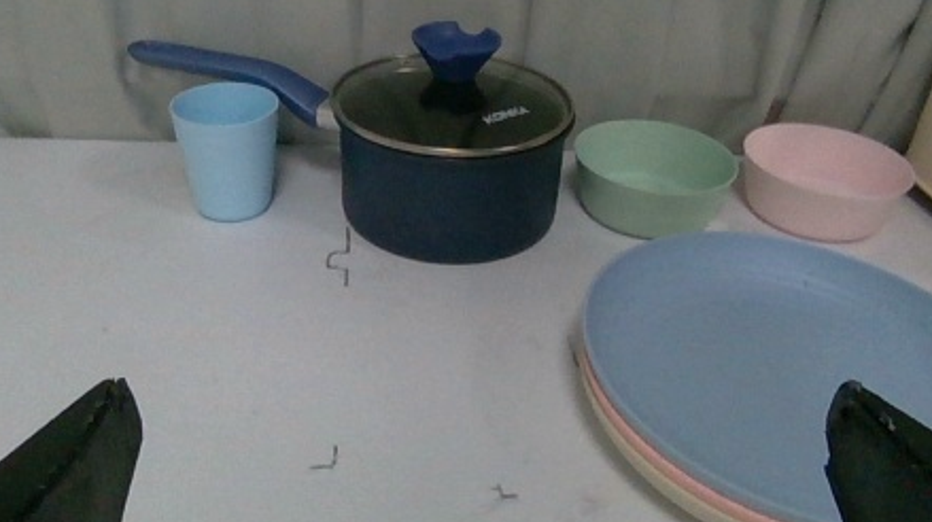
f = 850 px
the blue plate at (725, 336) from gripper fingertips	0.437 m
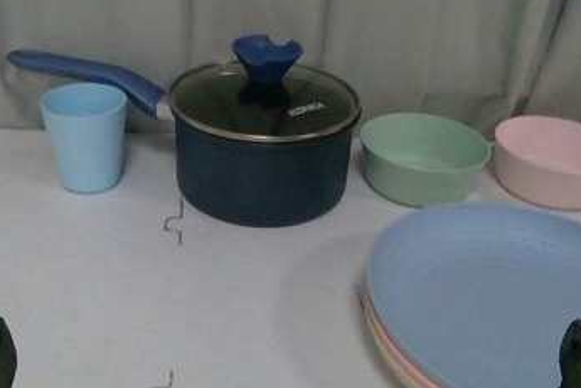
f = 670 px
the blue plate at (479, 287) from gripper fingertips	0.436 m
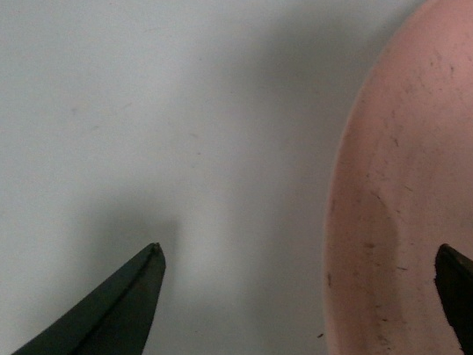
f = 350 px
the pink plate at (439, 163) from gripper fingertips	0.060 m
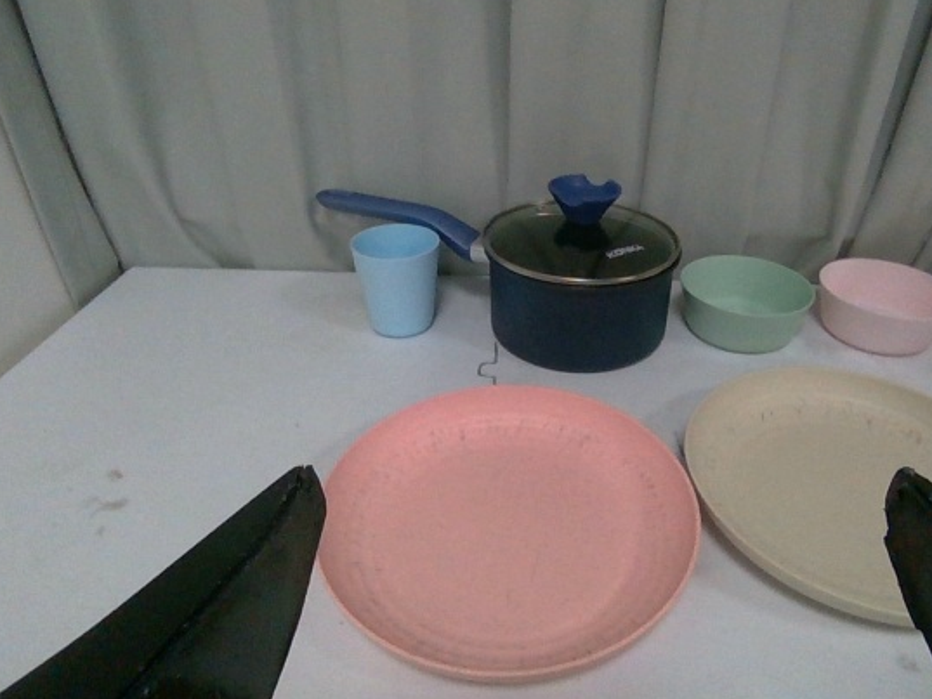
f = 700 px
the beige plate at (795, 451) from gripper fingertips	0.429 m
